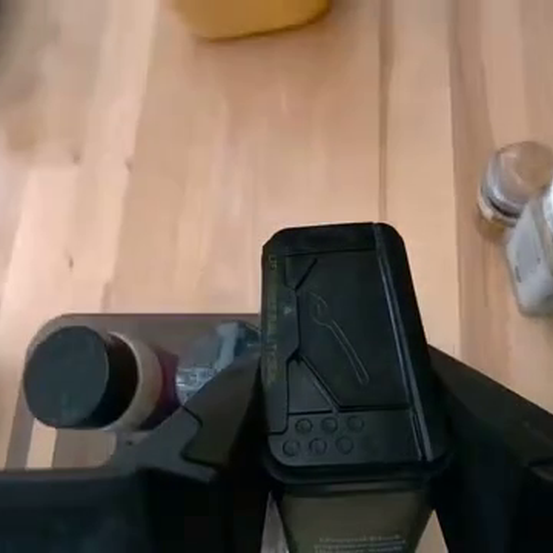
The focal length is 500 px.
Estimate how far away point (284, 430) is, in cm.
7.8
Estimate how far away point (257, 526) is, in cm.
8.6
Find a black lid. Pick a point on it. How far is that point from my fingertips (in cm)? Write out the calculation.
Where the fingertips would meet: pixel (332, 368), depth: about 11.0 cm
Black lid: pixel (79, 375), depth: about 21.3 cm
Forward = object depth - fingertip depth = 21.3 - 11.0 = 10.3 cm
Right of the fingertips: about -9.9 cm
Down from the fingertips: about 2.1 cm
Straight-line distance = sqrt(forward^2 + right^2 + down^2) = sqrt(10.3^2 + (-9.9)^2 + 2.1^2) = 14.4 cm
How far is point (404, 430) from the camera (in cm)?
7.7
